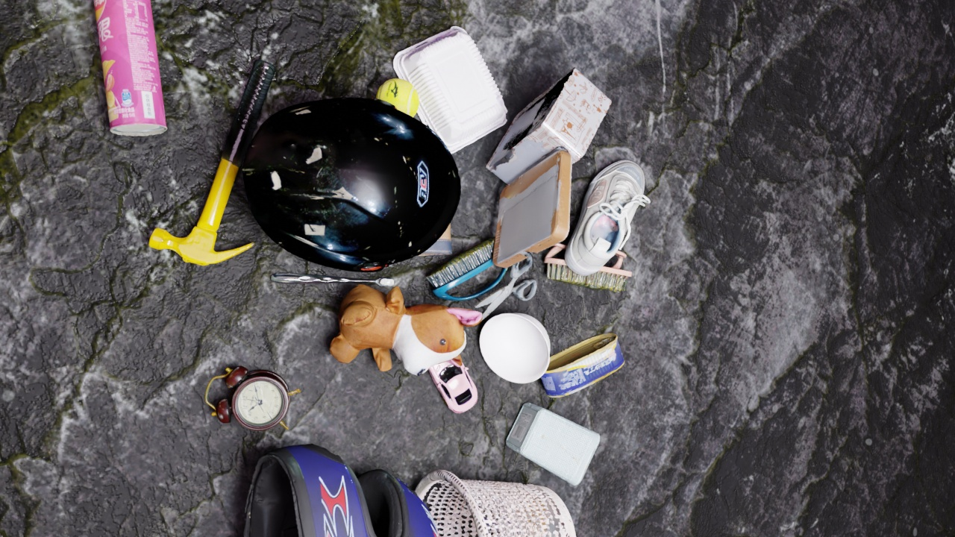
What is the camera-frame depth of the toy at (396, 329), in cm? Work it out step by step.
Edge pixels: (339, 317), (466, 344)
Physical size across the line of sight: about 18.6 cm
Size in pixels = sqrt((466 - 339)^2 + (344 - 317)^2) = 130 px
Focal length: about 680 px
Depth = focal length * physical size / size in pixels = 680 * 18.6 / 130 = 97.3 cm
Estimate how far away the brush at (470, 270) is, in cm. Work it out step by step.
Edge pixels: (426, 278), (493, 242)
Physical size across the line of sight: about 11.8 cm
Size in pixels = sqrt((493 - 426)^2 + (278 - 242)^2) = 76 px
Depth = focal length * physical size / size in pixels = 680 * 11.8 / 76 = 105.6 cm
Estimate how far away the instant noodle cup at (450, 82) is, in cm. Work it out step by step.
Edge pixels: (427, 37), (478, 139)
Physical size across the line of sight: about 17.6 cm
Size in pixels = sqrt((478 - 427)^2 + (139 - 37)^2) = 114 px
Depth = focal length * physical size / size in pixels = 680 * 17.6 / 114 = 105.0 cm
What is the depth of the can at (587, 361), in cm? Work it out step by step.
Edge pixels: (542, 384), (620, 347)
Physical size across the line of sight: about 14.1 cm
Size in pixels = sqrt((620 - 542)^2 + (384 - 347)^2) = 86 px
Depth = focal length * physical size / size in pixels = 680 * 14.1 / 86 = 111.5 cm
